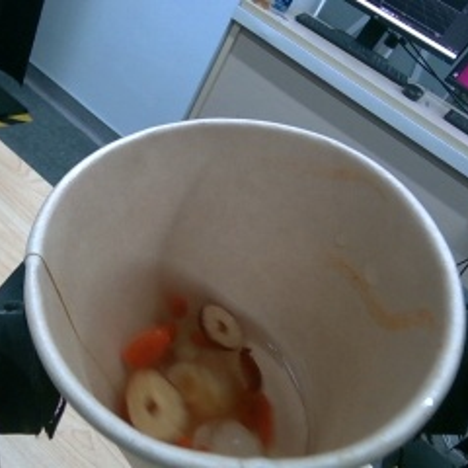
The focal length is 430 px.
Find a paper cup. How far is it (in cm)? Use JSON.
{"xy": [234, 211], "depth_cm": 11.9}
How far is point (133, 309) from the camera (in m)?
0.12
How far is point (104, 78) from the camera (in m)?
1.64
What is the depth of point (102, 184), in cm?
9.1
